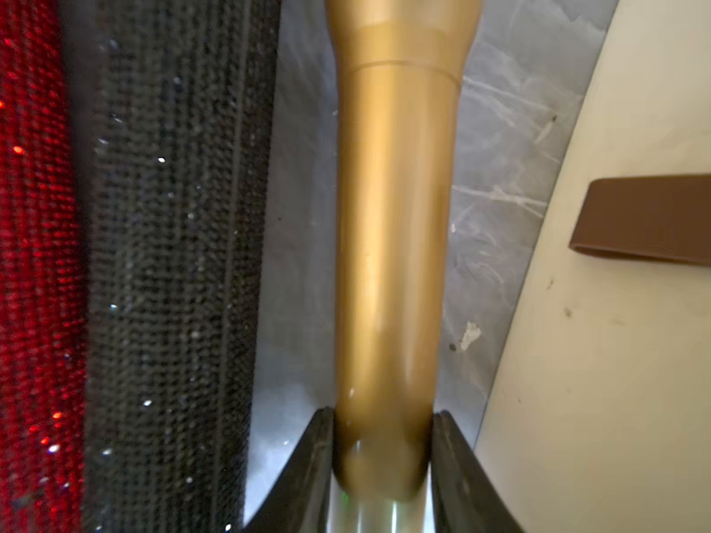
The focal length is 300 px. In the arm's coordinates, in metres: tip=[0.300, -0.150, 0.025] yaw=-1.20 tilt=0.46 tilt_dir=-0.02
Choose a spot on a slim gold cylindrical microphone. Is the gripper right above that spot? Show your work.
Slim gold cylindrical microphone: pixel (402, 43)
Going straight down, the gripper lands at: (377, 427)
Gap right in the picture ≈ 0.001 m
Gap up in the picture ≈ 0.097 m
Picture right, in the arm's axes = (cos(yaw), sin(yaw)) = (cos(-1.20), sin(-1.20)) = (0.362, -0.932)
Picture up, in the arm's axes = (-sin(yaw), cos(yaw)) = (0.932, 0.362)
Move = gap right × picture right + gap up × picture up = 0.001 × (0.362, -0.932) + 0.097 × (0.932, 0.362) = (0.091, 0.034) m
Goal = tip + move = (0.300, -0.150) + (0.091, 0.034) = (0.391, -0.116) m
Distance to move = √(0.091² + 0.034²) = 0.097 m
Lined up (within 0.02 m)? 0.097 ≥ 0.02, so no
